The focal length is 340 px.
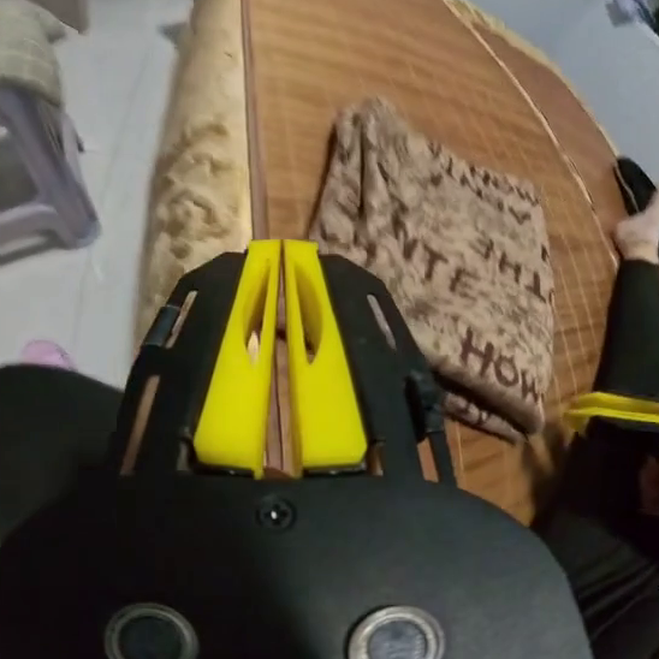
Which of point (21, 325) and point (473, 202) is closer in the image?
point (473, 202)

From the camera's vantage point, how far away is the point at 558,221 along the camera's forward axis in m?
0.607

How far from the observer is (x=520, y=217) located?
0.468 metres

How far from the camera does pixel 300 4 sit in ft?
1.646

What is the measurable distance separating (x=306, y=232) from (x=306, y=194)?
0.053 m

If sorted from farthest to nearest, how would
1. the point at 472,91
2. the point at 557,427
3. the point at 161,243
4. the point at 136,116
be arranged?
1. the point at 136,116
2. the point at 472,91
3. the point at 557,427
4. the point at 161,243

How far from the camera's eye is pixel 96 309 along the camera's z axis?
2.476 feet

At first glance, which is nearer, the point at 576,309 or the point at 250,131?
the point at 250,131

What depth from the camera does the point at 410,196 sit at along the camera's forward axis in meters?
0.396

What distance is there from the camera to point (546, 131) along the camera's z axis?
767mm

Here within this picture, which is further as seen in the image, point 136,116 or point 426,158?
point 136,116

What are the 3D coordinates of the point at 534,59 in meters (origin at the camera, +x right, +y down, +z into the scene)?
(1.047, -1.174, 1.121)

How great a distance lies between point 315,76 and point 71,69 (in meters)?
1.325

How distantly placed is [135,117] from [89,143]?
0.203 metres

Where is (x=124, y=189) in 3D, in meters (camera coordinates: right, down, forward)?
(-0.625, -0.409, 0.849)

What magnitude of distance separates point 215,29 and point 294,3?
0.244 meters

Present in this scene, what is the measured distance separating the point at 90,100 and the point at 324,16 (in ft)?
3.259

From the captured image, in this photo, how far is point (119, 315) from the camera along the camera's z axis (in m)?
0.777

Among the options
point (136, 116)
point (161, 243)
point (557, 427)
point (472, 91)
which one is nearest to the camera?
point (161, 243)

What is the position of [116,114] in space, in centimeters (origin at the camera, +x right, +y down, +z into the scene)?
(-76.5, -74.9, 89.1)

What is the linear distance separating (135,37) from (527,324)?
186.0 centimetres

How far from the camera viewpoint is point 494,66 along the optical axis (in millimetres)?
800

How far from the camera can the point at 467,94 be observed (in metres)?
0.627
